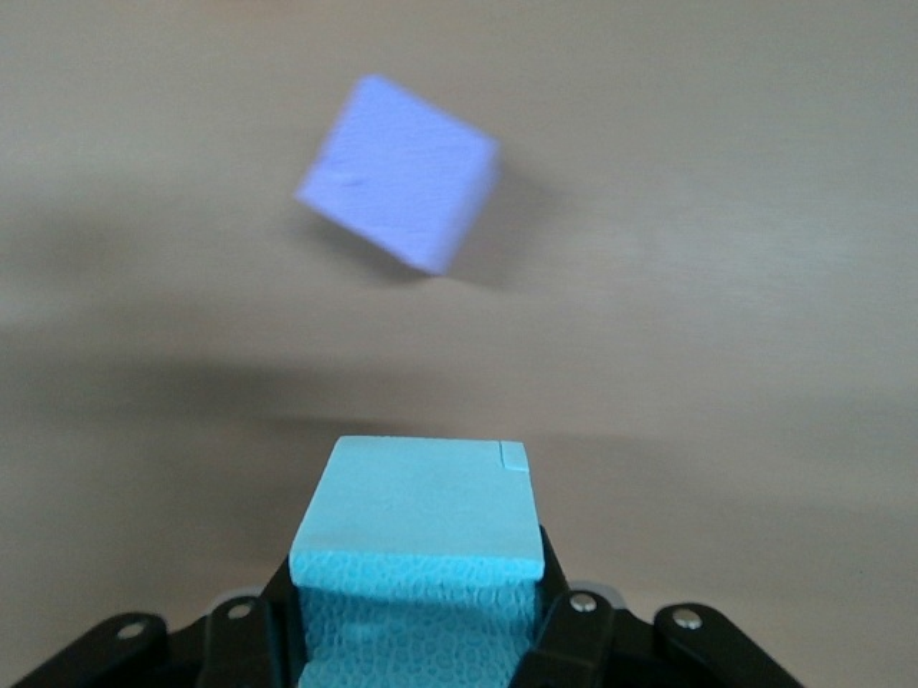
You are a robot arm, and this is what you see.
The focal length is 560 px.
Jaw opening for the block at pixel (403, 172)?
2.3 inches.
